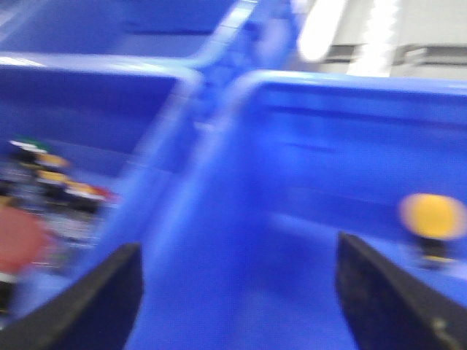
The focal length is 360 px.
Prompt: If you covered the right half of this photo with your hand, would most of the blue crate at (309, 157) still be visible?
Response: no

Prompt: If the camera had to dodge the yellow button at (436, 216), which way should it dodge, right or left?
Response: left

